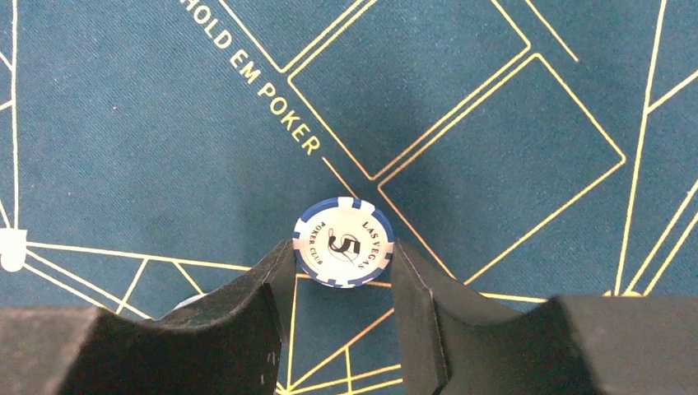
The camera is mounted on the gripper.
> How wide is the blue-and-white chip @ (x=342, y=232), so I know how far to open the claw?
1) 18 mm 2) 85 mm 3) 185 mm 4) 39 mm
4
